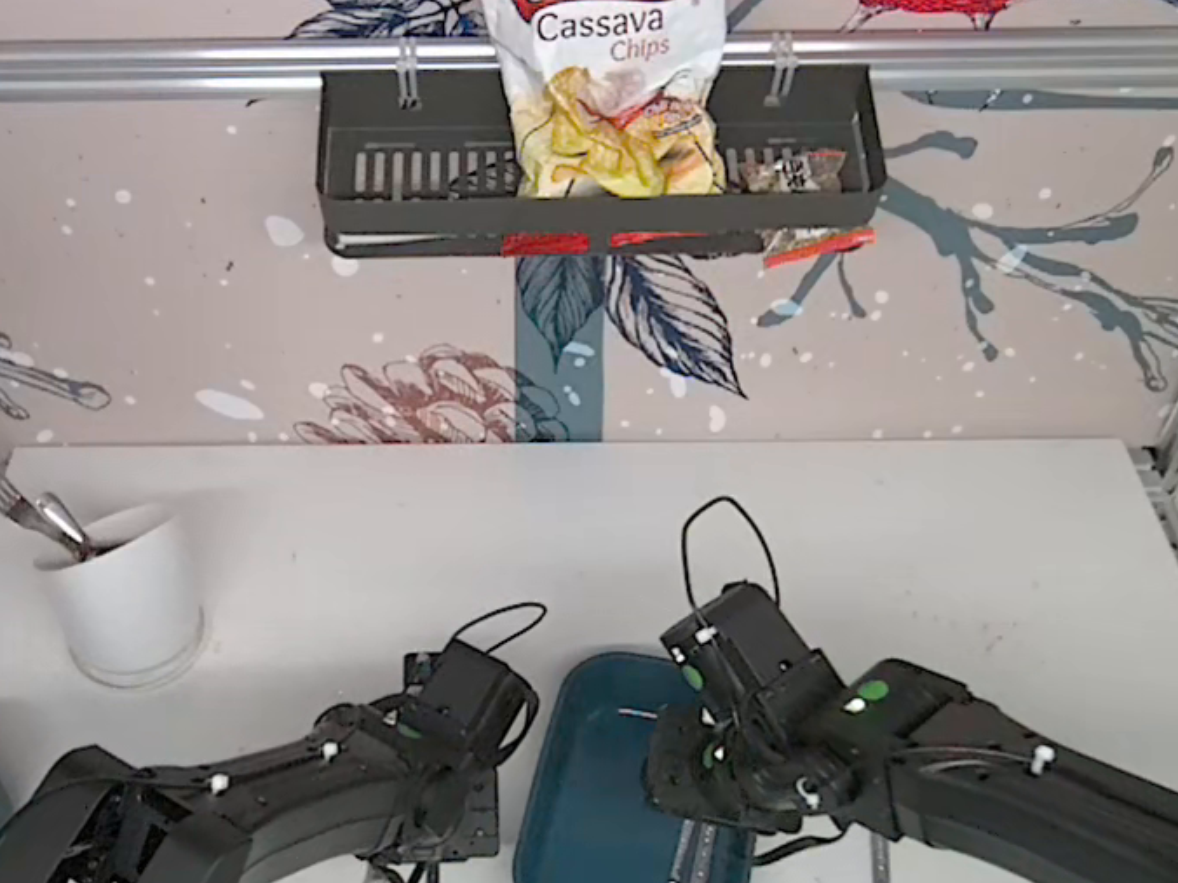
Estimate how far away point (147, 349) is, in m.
1.18
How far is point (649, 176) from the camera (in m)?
0.88
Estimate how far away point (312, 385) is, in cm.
122.6
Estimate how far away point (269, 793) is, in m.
0.59
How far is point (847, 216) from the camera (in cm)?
93.3
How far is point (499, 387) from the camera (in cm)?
123.6
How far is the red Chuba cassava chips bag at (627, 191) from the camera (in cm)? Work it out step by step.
Actual span: about 14.1 cm
Edge pixels: (527, 192), (727, 190)
Span in pixels = sqrt((727 - 527)^2 + (192 - 190)^2) = 200 px
Focal length: about 1270 px
Distance from the camera = focal length * actual span / span in pixels = 1270 * 14.1 / 200 = 89.5 cm
